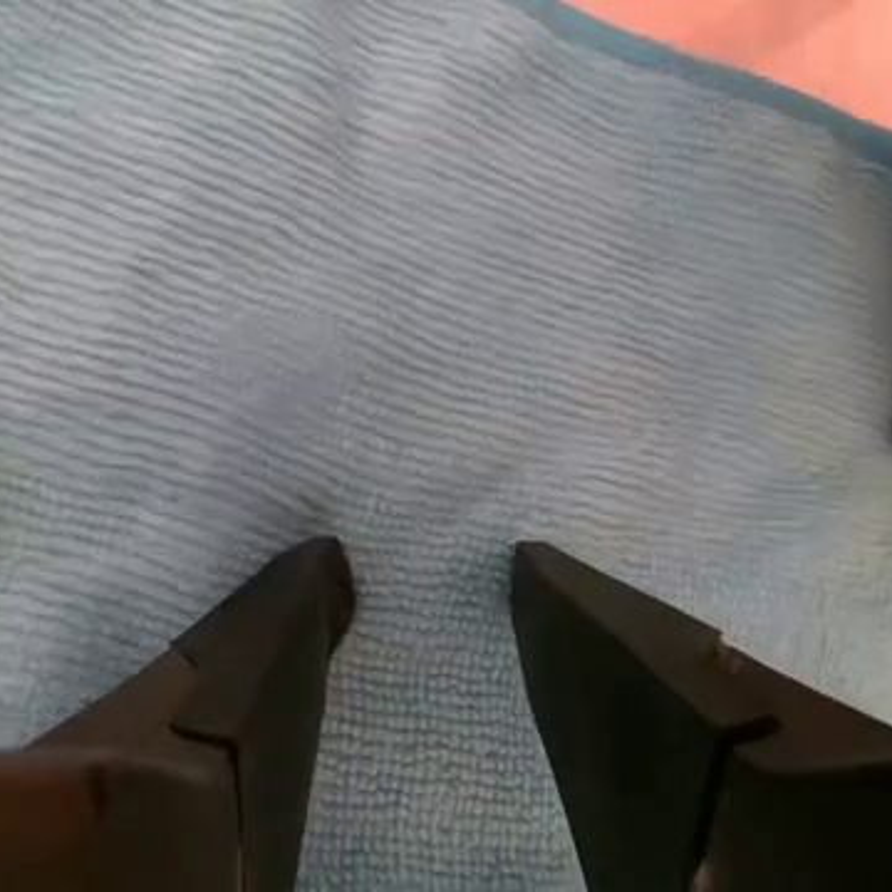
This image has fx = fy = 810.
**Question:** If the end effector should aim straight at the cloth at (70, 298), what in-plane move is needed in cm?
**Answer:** Left by 4.4 cm / up by 3.9 cm

